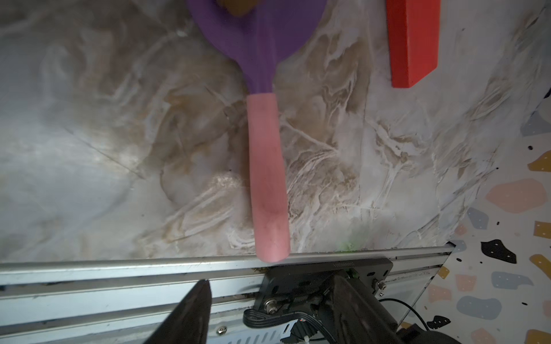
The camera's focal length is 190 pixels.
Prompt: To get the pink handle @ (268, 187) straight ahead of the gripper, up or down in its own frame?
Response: up

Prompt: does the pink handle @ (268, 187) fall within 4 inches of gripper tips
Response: yes

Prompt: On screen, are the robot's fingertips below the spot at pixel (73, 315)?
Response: no

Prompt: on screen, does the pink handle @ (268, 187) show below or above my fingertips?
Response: above

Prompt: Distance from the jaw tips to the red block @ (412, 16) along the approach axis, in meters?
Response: 0.09 meters

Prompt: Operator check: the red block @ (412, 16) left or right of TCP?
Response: right

